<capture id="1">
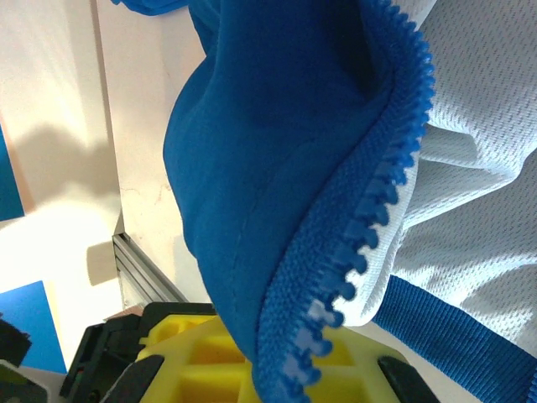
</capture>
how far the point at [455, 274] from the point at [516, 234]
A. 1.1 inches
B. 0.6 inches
A. 1.1 inches
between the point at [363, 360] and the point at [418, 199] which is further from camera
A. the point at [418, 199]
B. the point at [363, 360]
A. the point at [418, 199]
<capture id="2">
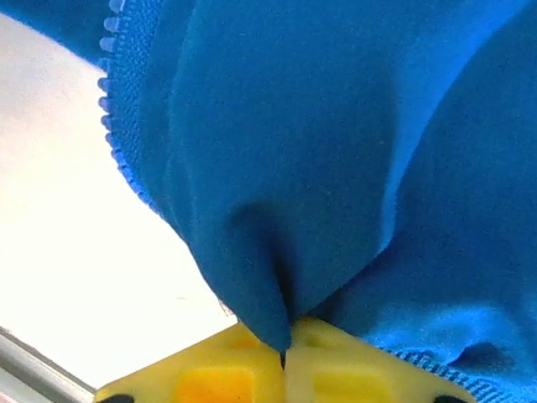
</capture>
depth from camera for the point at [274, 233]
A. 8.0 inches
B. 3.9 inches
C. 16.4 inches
B. 3.9 inches
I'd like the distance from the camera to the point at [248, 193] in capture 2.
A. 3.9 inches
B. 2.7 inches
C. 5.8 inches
A. 3.9 inches
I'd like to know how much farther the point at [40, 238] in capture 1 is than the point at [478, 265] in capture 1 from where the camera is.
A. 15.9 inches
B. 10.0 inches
A. 15.9 inches
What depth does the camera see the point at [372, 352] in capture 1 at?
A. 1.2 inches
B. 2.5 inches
B. 2.5 inches
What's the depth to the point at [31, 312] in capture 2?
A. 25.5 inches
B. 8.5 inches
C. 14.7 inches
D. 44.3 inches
B. 8.5 inches
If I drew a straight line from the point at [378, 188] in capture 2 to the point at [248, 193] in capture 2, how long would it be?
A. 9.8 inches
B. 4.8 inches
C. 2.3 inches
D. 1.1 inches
D. 1.1 inches
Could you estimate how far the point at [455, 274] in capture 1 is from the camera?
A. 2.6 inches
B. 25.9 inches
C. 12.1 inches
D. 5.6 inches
D. 5.6 inches
